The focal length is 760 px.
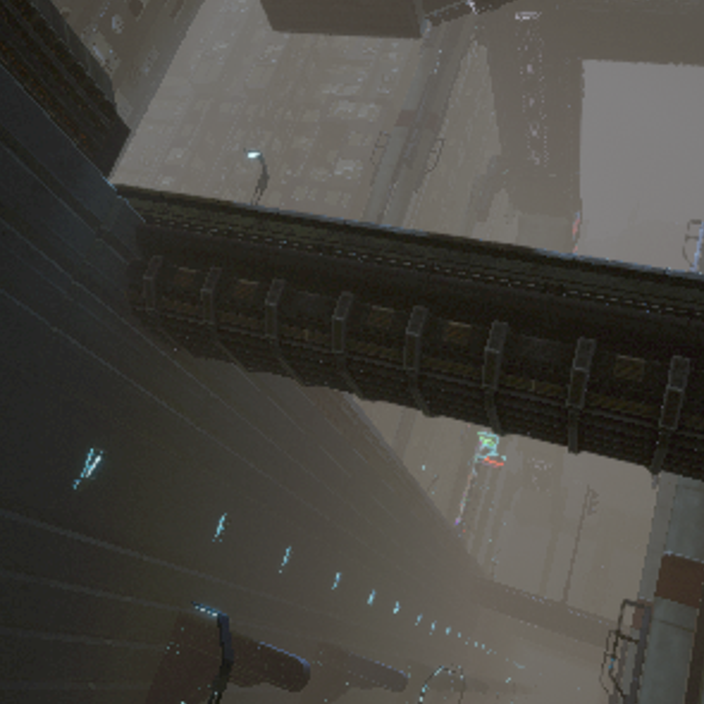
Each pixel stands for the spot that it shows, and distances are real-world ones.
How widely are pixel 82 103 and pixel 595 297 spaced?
9.57m

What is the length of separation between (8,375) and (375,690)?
111ft

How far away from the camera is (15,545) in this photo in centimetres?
1374

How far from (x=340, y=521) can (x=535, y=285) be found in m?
19.3

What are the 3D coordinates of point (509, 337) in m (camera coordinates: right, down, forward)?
(2.50, -0.26, 12.22)

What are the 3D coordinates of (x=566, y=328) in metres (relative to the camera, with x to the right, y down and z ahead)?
(3.35, -0.40, 12.04)

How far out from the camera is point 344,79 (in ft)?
226

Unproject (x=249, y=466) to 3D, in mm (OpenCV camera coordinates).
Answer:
(-2908, 3171, 21710)

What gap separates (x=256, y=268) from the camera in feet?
45.9

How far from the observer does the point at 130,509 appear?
1715cm

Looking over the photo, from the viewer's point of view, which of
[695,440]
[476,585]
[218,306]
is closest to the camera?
[695,440]

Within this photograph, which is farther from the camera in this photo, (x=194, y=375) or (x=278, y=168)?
(x=278, y=168)

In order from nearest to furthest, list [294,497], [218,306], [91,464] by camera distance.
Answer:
[218,306] < [91,464] < [294,497]

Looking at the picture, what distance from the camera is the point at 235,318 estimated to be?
14.0 metres

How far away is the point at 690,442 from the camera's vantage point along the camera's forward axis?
38.1 feet

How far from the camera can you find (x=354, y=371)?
45.7ft

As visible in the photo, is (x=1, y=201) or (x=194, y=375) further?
(x=194, y=375)

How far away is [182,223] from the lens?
15118 mm

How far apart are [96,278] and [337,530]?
60.2ft

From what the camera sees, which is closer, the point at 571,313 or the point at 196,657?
the point at 571,313

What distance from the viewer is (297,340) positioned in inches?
543

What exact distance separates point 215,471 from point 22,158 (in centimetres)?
1020

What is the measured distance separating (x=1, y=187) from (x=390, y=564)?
30.5 meters
